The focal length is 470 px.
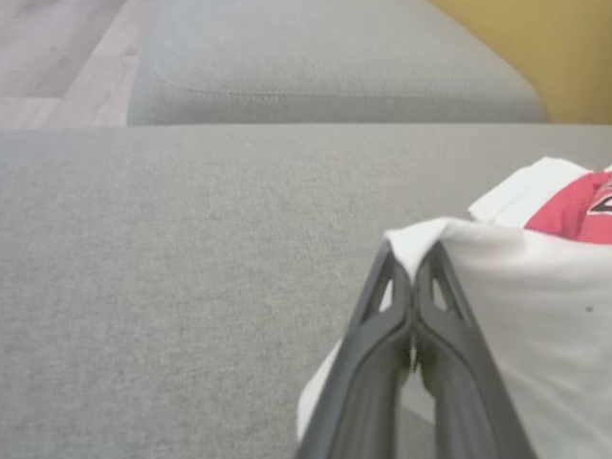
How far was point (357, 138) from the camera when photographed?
39.4 cm

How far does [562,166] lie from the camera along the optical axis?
13.11 inches

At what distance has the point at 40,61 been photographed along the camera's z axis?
4.634 ft

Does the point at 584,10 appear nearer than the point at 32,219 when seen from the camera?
No

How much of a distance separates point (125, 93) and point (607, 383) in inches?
52.79

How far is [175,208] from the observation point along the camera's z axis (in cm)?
29.5

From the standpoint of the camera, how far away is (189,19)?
68.2 cm

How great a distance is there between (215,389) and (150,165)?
185mm

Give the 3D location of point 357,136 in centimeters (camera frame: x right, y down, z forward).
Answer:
(4.4, -8.0, 39.9)

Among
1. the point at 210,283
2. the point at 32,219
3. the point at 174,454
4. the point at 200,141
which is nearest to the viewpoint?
the point at 174,454

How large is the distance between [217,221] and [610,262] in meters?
0.219

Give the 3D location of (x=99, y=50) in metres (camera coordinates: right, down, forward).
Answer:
(-0.601, -0.535, 1.509)

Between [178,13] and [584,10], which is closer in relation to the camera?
[584,10]

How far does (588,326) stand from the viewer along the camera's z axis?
110mm

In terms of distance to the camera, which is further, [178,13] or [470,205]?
[178,13]

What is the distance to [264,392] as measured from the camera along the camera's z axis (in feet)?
0.658

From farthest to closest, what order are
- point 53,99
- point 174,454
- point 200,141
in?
1. point 53,99
2. point 200,141
3. point 174,454

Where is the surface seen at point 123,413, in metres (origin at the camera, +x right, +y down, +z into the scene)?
(-0.067, 0.069, 0.195)

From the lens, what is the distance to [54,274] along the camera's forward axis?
0.823 ft

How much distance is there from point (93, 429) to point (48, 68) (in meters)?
1.421

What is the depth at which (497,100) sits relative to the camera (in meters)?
0.613

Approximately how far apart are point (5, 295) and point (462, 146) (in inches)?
12.46

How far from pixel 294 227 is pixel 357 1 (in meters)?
0.660
